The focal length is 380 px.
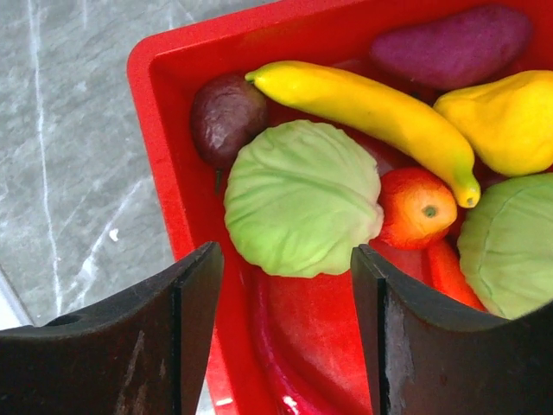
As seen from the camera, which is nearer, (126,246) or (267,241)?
(267,241)

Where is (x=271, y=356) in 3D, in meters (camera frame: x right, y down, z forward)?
(-0.003, 0.107, 0.269)

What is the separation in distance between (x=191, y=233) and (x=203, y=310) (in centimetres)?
10.2

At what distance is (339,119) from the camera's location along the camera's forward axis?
263 millimetres

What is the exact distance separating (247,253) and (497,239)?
0.148 metres

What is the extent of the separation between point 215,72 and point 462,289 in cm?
22.6

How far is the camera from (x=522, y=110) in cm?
21.5

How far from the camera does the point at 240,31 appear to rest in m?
0.219

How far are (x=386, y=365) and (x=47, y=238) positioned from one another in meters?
0.302

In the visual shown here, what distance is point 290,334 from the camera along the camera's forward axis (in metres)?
0.287

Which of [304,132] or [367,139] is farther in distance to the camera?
[367,139]

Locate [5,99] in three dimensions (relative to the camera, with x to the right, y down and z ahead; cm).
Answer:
(-21.6, -8.6, 31.1)

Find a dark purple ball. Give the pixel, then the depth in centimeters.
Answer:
(227, 117), 24.1 centimeters

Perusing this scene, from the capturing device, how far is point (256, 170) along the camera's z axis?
0.706 ft

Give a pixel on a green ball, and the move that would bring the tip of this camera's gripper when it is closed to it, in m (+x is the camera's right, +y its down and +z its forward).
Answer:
[302,197], offset (0.011, -0.023, 0.054)

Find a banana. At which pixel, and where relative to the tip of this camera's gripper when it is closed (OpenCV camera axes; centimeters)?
(367, 104), offset (5.9, -8.8, 10.3)

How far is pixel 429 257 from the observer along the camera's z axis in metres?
0.272

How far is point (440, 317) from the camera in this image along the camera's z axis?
0.070 m

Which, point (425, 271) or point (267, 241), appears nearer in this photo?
point (267, 241)

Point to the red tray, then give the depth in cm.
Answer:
(158, 147), 22.1 cm

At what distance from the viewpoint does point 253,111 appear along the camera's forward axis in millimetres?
246
